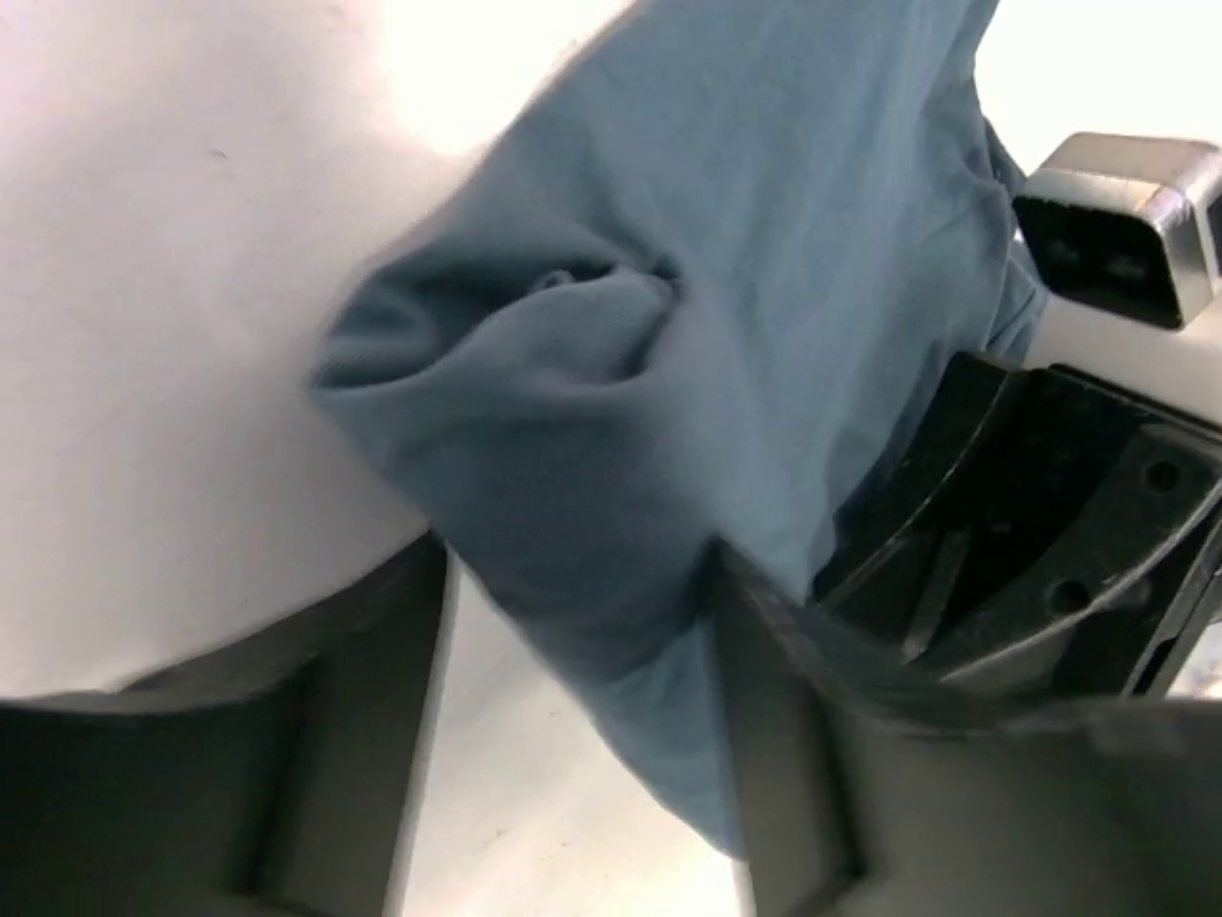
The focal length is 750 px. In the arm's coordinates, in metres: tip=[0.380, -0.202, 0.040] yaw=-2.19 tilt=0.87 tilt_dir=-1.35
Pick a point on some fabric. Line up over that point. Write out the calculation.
Fabric: pixel (680, 319)
Where the gripper would land: (578, 552)
Error right in the picture ≈ 0.014 m
Error up in the picture ≈ 0.046 m
Picture right, in the arm's axes = (cos(yaw), sin(yaw)) = (cos(-2.19), sin(-2.19)) = (-0.580, -0.814)
Picture up, in the arm's axes = (-sin(yaw), cos(yaw)) = (0.814, -0.580)
Move = error right · picture right + error up · picture up = 0.014 · (-0.580, -0.814) + 0.046 · (0.814, -0.580) = (0.029, -0.038) m
Goal = tip + move = (0.380, -0.202) + (0.029, -0.038) = (0.409, -0.240) m
Length of the move = √(0.029² + (-0.038)²) = 0.048 m
Lined up to begin with (within 0.02 m)? 0.048 ≥ 0.02, so no
